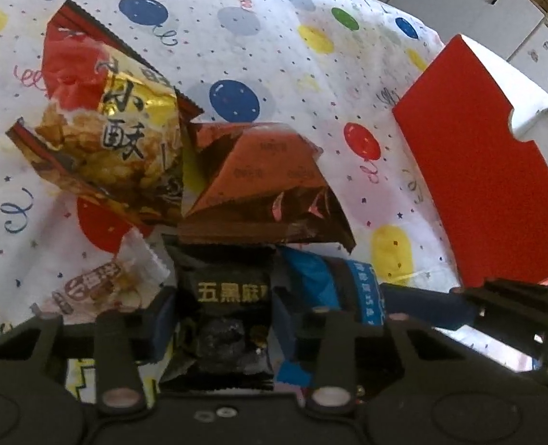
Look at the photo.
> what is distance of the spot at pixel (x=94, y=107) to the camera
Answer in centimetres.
12 cm.
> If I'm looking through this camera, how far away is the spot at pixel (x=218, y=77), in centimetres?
25 cm.
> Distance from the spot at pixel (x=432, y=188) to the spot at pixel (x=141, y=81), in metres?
0.25 m.
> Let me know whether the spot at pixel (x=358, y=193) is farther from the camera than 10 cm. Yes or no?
Yes.
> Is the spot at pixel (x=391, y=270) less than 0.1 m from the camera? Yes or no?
No.
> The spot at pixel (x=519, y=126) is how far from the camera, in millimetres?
402 mm.
